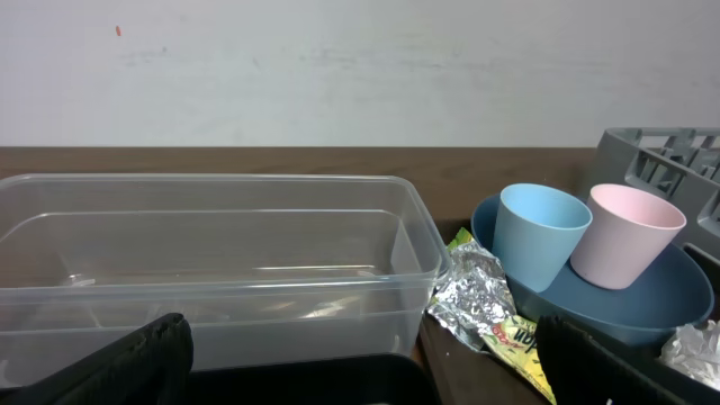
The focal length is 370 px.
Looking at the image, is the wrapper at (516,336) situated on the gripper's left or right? right
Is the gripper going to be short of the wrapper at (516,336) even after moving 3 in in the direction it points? yes
